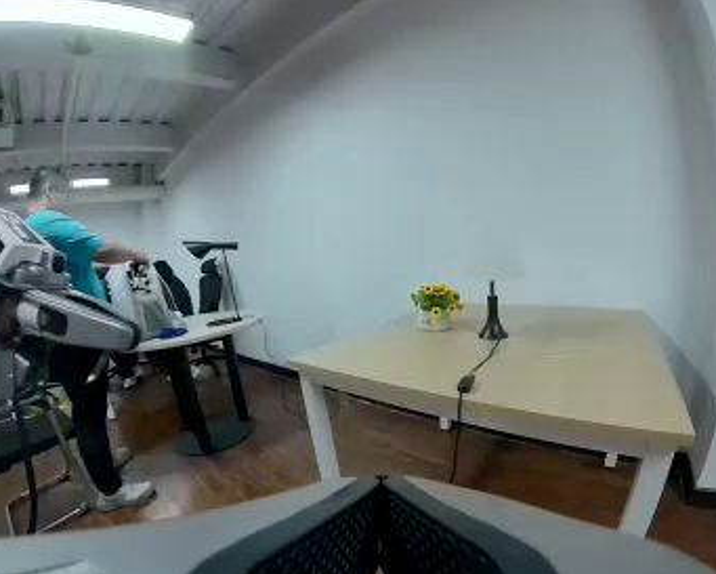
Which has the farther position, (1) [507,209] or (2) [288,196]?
(2) [288,196]

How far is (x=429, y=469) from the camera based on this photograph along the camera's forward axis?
1.217 metres

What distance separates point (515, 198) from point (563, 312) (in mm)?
515

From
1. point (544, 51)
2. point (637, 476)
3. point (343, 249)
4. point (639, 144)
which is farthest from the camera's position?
point (343, 249)

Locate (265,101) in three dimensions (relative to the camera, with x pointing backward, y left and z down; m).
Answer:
(-2.326, 0.738, -1.454)

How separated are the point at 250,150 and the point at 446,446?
255.7cm

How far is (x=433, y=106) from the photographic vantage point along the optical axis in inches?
56.32

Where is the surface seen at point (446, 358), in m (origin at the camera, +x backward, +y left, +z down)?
(-0.765, -0.223, 0.180)

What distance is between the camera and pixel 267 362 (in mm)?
2670

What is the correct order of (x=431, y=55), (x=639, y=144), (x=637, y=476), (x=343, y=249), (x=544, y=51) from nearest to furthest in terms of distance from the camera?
(x=637, y=476), (x=639, y=144), (x=544, y=51), (x=431, y=55), (x=343, y=249)

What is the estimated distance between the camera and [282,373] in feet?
8.425

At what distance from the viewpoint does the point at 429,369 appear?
71.0 cm

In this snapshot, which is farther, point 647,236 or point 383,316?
point 383,316

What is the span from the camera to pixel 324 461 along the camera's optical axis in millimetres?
926

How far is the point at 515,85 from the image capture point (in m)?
1.163

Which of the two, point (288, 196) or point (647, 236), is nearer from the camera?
point (647, 236)

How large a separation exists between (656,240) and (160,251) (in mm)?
5231

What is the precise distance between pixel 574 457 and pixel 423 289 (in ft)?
3.310

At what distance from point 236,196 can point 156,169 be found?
2613mm

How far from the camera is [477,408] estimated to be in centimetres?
51.4

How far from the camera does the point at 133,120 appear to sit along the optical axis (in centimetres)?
327.8

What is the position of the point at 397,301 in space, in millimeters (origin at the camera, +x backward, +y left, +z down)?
(-1685, -213, 77)

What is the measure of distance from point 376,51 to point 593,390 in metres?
1.937
